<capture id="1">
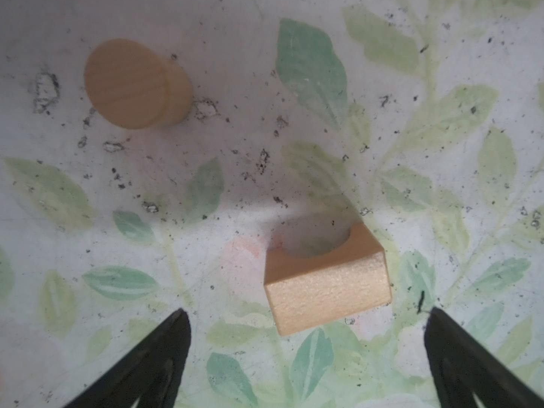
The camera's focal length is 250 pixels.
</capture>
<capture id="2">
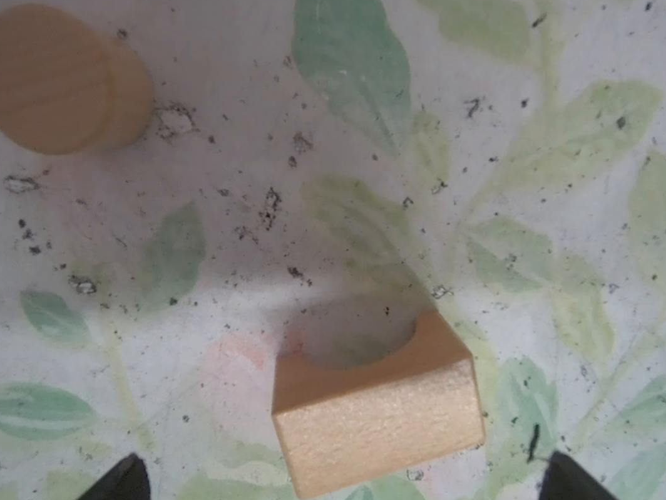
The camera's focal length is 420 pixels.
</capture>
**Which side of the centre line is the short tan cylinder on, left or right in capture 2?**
left

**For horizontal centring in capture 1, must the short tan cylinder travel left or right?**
right

